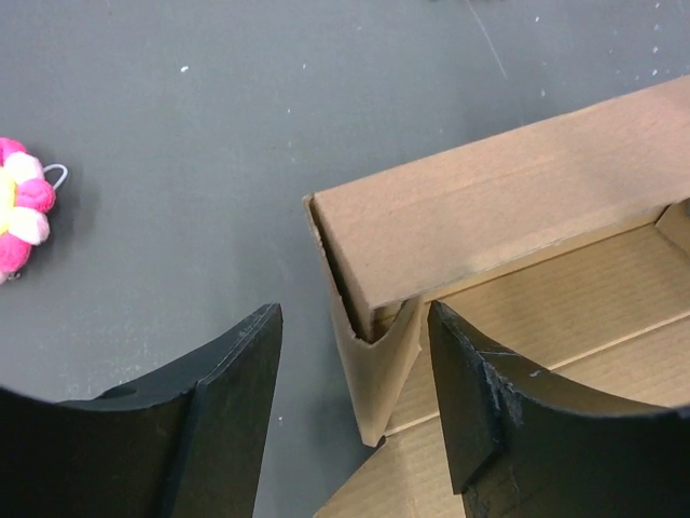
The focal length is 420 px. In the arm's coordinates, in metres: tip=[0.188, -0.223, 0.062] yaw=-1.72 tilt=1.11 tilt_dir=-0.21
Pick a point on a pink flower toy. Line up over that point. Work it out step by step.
Pink flower toy: at (27, 196)
Where the gripper would land: (353, 313)
Offset right in the image ≈ -0.137 m
Offset up in the image ≈ 0.052 m
Image right, in the arm's axes = (cos(yaw), sin(yaw)) = (cos(-1.72), sin(-1.72)) = (-0.149, -0.989)
Image up, in the arm's axes = (-sin(yaw), cos(yaw)) = (0.989, -0.149)
Move = offset right × image right + offset up × image up = -0.137 × (-0.149, -0.989) + 0.052 × (0.989, -0.149) = (0.072, 0.128) m
Goal = tip + move = (0.188, -0.223) + (0.072, 0.128) = (0.260, -0.095) m
Length of the move = √(0.072² + 0.128²) = 0.147 m
Already lined up (within 0.02 m)? 0.147 ≥ 0.02, so no
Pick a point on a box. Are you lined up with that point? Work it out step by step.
Box: at (547, 227)
Where the gripper would land: (353, 313)
Offset right in the image ≈ 0.046 m
Offset up in the image ≈ 0.017 m
Image right, in the arm's axes = (cos(yaw), sin(yaw)) = (cos(-1.72), sin(-1.72)) = (-0.149, -0.989)
Image up, in the arm's axes = (-sin(yaw), cos(yaw)) = (0.989, -0.149)
Move = offset right × image right + offset up × image up = 0.046 × (-0.149, -0.989) + 0.017 × (0.989, -0.149) = (0.010, -0.048) m
Goal = tip + move = (0.188, -0.223) + (0.010, -0.048) = (0.198, -0.271) m
Length of the move = √(0.010² + (-0.048)²) = 0.049 m
Lined up (within 0.02 m)? 0.049 ≥ 0.02, so no
